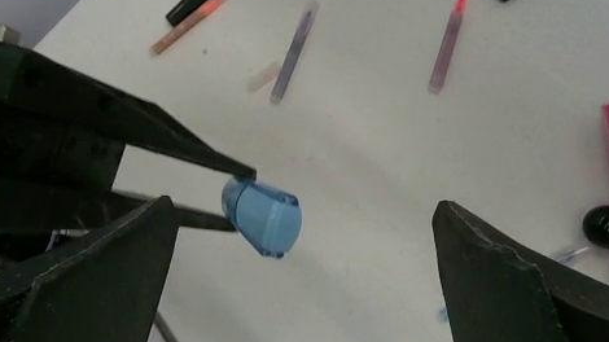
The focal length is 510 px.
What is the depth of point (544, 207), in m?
0.389
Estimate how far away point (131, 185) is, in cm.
54.5
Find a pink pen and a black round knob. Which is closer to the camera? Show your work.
Pink pen: pixel (450, 36), depth ~ 46.7 cm
Black round knob: pixel (605, 224), depth ~ 33.9 cm
Compare the depths: 33.9 < 46.7
Closer: black round knob
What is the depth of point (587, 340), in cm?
6.4
